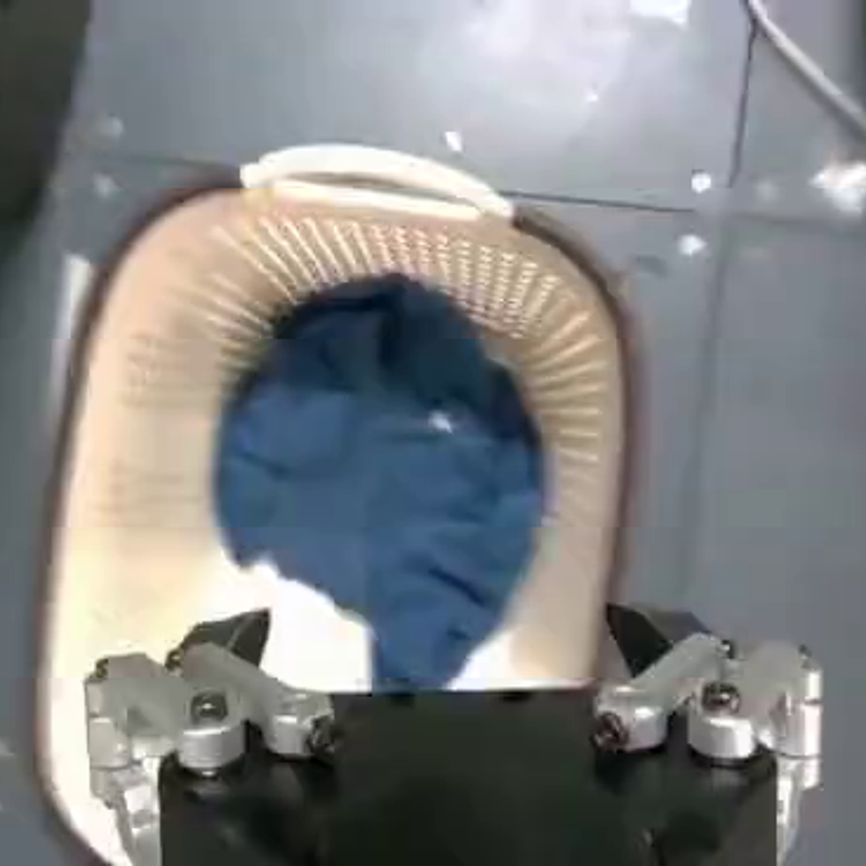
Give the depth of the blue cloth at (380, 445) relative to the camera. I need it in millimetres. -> 446 mm
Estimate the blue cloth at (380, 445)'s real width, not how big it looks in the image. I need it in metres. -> 0.192 m
